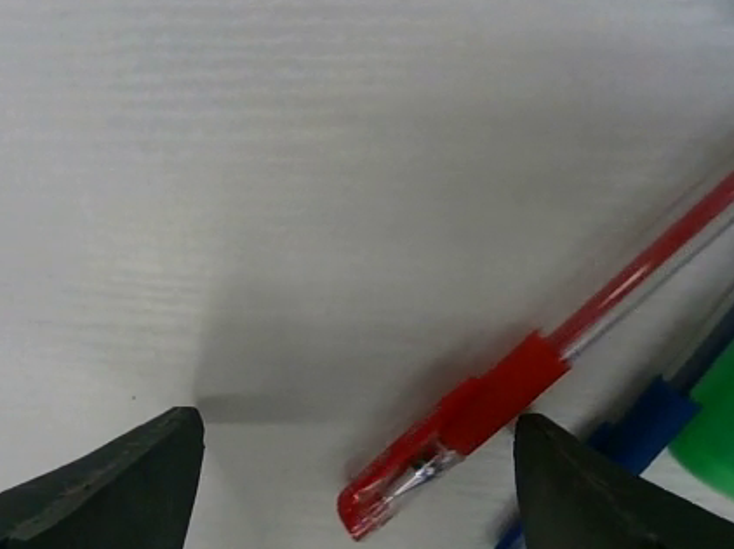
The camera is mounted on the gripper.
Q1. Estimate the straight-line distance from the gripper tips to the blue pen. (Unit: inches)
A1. about 2.5 inches

